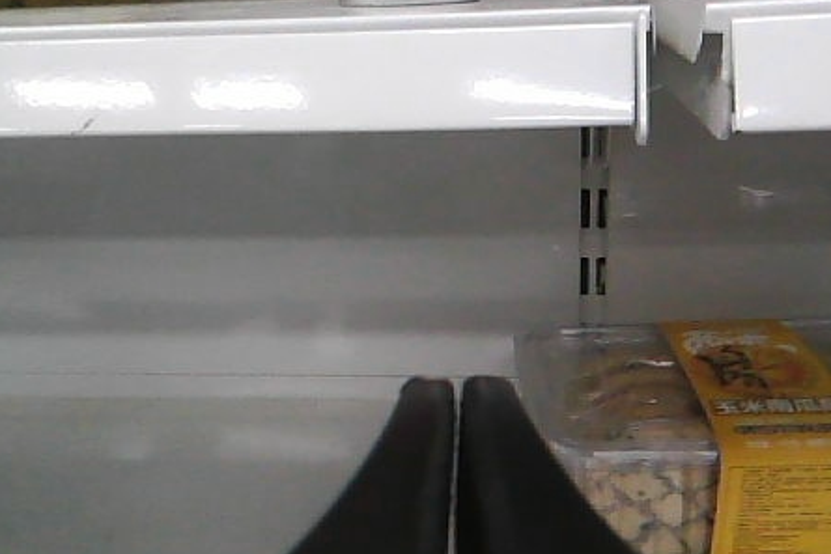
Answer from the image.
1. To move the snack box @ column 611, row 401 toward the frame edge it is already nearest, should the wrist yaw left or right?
left
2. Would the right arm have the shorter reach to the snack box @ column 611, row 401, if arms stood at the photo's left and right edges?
yes
